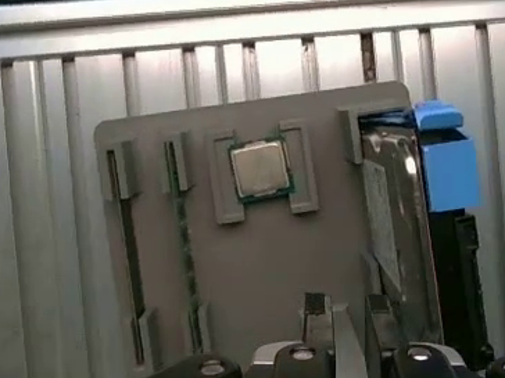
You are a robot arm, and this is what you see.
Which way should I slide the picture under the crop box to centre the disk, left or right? left
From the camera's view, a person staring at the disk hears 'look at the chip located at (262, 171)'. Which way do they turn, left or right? left
